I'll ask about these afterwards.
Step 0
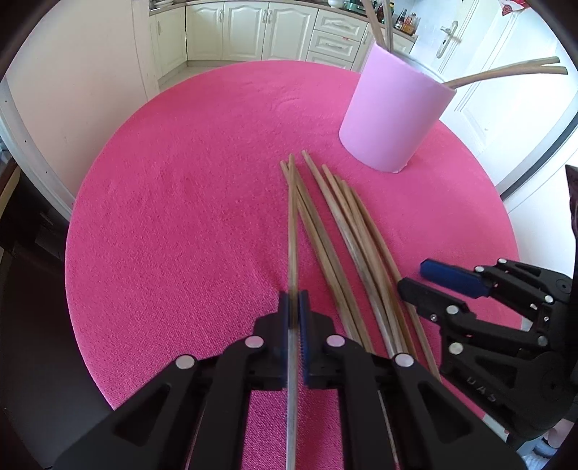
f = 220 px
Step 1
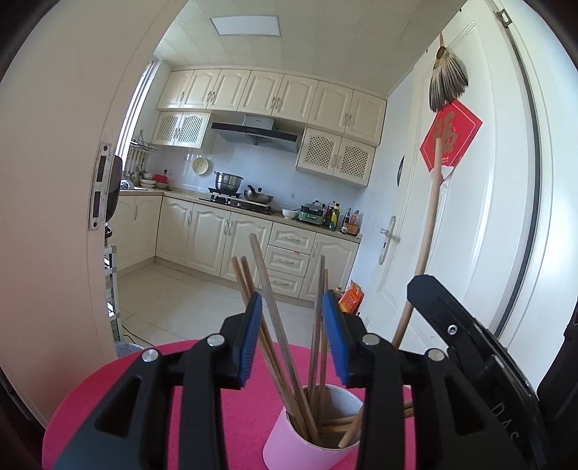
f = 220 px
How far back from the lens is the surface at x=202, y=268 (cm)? roughly 217.5 centimetres
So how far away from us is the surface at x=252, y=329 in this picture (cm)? roughly 9.5 centimetres
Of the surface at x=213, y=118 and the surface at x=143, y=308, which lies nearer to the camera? the surface at x=143, y=308
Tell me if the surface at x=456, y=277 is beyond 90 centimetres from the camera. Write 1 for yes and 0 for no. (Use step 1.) 0
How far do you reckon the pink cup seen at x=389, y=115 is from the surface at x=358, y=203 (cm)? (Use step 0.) roughly 8.4 centimetres
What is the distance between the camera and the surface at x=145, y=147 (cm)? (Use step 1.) roughly 209.1 centimetres
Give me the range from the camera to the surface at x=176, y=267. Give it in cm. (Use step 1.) roughly 220.0 centimetres
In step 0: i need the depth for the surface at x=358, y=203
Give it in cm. roughly 18.0 centimetres
